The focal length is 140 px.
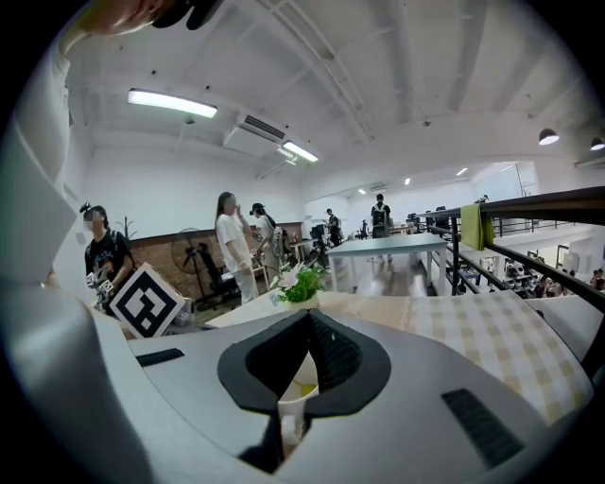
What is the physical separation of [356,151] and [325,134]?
3.707 ft

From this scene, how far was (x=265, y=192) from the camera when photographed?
3784 millimetres

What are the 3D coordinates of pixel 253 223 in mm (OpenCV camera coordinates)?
(-1370, -455, 3469)

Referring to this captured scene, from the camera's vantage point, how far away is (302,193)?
5042 millimetres

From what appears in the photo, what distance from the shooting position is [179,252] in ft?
6.659

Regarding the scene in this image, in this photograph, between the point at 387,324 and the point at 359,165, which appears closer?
the point at 387,324

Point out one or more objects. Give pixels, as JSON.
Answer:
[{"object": "cup", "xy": [302, 377]}]

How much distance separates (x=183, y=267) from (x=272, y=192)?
2.987 meters

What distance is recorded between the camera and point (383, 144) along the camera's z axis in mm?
3216

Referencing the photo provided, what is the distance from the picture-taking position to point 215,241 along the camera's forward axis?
258.3cm

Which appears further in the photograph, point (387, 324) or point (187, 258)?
point (187, 258)

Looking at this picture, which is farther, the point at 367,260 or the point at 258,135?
the point at 367,260

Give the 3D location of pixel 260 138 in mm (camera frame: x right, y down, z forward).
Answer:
(-818, -1776, 2083)

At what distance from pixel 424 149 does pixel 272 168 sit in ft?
13.109

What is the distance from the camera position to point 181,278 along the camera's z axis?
81.77 inches

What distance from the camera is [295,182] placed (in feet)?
15.892

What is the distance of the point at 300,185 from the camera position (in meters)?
5.019

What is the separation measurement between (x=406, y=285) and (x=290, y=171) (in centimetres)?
453.0
